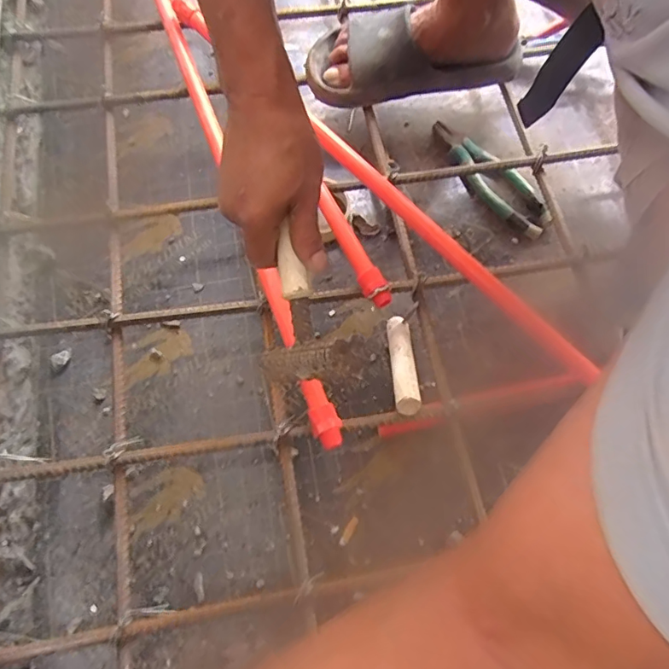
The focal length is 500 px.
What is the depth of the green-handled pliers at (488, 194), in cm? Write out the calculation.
Opposite edges: (432, 127), (548, 223)
True size across the line of sight ≈ 20.1 cm
Size in the image = √((548 − 432)² + (223 − 127)²) = 151 px
Depth = focal length × true size / size in the image = 500 × 20.1 / 151 = 66.6 cm
